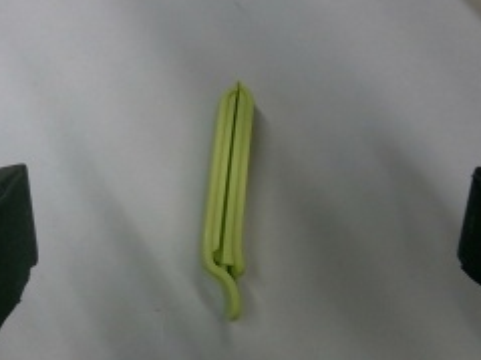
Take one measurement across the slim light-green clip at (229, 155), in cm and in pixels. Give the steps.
True size ≈ 5.8 cm
Opposite edges: (221, 283), (234, 85)
Size in pixels = √((234 − 221)² + (283 − 85)²) = 198 px
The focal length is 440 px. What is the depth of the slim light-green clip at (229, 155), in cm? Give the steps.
Distance from the camera = focal length × true size / size in pixels = 440 × 5.8 / 198 = 12.9 cm
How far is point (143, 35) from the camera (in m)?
0.149
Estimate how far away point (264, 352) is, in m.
0.122
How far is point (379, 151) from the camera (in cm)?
14.4
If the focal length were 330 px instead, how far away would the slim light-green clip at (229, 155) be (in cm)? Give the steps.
Distance from the camera = focal length × true size / size in pixels = 330 × 5.8 / 198 = 9.7 cm
